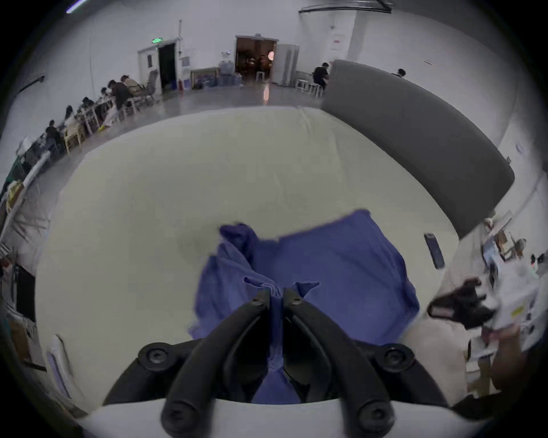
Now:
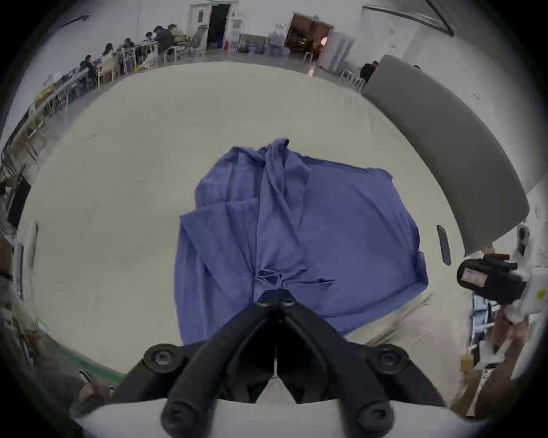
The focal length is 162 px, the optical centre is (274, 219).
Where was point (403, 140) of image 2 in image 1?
[373, 148]
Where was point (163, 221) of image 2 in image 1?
[181, 335]
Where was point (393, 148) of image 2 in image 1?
[365, 167]
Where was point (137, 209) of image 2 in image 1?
[155, 326]
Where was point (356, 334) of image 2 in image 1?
hidden
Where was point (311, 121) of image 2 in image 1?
[278, 177]
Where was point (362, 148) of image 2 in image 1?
[334, 189]
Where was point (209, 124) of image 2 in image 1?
[182, 219]
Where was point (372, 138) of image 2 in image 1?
[341, 167]
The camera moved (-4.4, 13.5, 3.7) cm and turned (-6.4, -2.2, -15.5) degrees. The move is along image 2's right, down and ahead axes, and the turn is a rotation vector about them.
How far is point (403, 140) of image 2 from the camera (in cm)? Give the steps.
Match in image 1: (373, 148)
Lens distortion: too large to triangulate
Estimated depth ≈ 68.8 cm
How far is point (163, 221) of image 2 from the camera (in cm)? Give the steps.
Match in image 1: (181, 335)
Lens distortion: too large to triangulate
Estimated depth ≈ 21.3 cm
